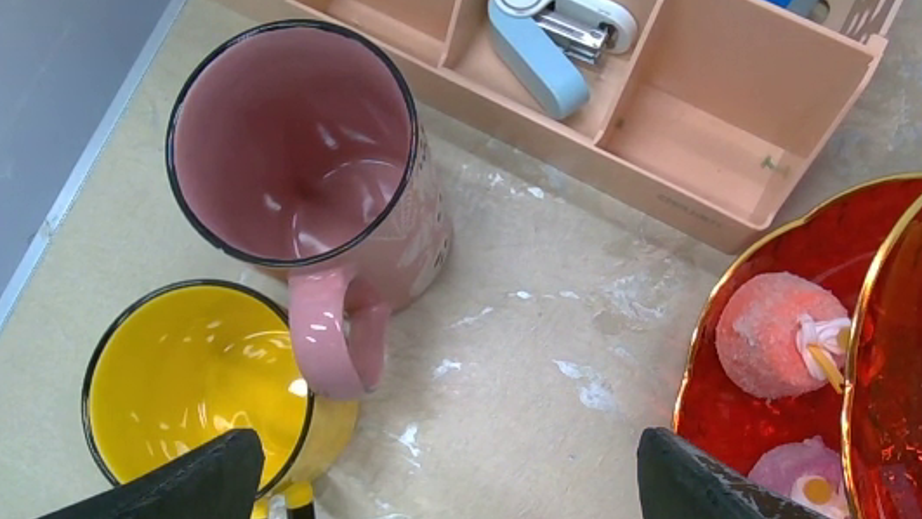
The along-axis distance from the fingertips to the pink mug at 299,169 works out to 18.2 cm.
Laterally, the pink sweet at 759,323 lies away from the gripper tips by 12.5 cm to the right.
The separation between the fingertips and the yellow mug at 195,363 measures 20.1 cm.
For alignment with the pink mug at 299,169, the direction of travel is left.
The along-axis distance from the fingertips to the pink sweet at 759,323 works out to 11.1 cm.
